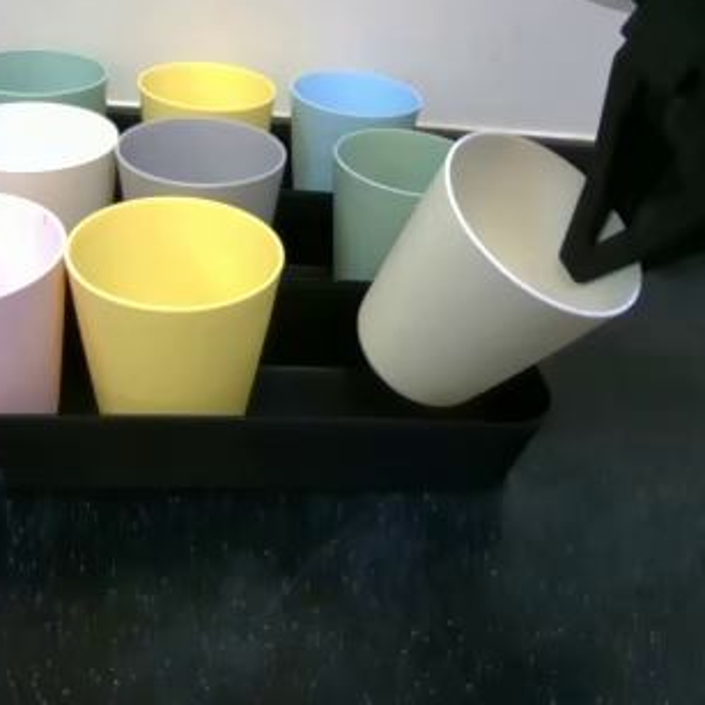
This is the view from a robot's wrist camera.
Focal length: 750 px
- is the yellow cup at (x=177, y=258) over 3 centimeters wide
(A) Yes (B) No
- (A) Yes
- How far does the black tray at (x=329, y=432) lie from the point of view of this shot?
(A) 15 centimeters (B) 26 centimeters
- (B) 26 centimeters
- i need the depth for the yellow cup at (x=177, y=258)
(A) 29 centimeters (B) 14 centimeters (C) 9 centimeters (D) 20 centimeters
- (A) 29 centimeters
